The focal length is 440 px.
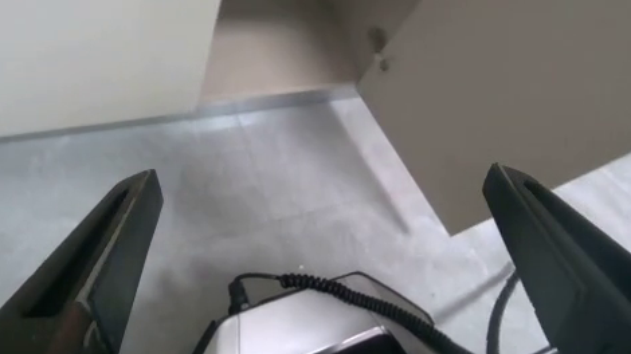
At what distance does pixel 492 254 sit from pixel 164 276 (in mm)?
798

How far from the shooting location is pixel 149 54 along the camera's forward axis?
64.1 centimetres

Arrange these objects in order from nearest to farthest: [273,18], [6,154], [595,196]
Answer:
[6,154], [273,18], [595,196]

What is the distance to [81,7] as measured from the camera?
20.48 inches

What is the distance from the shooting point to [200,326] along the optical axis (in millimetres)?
787

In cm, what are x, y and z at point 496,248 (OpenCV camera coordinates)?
(46.1, 18.5, 112.6)

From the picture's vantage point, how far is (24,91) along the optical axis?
0.616 m

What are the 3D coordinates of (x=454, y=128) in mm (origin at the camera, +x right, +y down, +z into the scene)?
(252, -88, 811)

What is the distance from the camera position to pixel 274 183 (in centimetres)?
96.9

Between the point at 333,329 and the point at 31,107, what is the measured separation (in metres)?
0.568

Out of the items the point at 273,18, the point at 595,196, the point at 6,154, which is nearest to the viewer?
the point at 6,154

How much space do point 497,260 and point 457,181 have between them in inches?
15.10

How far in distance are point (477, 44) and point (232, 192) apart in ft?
1.764

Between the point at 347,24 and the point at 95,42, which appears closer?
the point at 95,42

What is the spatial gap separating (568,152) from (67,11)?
27.88 inches

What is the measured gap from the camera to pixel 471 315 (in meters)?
1.018

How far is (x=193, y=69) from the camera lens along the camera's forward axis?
28.12 inches

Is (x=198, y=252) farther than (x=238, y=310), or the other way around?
(x=198, y=252)

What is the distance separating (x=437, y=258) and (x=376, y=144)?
31.8 cm

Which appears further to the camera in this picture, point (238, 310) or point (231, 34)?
point (231, 34)

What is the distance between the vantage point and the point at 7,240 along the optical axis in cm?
72.3

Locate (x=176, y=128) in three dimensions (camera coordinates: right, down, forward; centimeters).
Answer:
(-29.9, -10.5, 93.1)

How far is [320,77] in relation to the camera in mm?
944
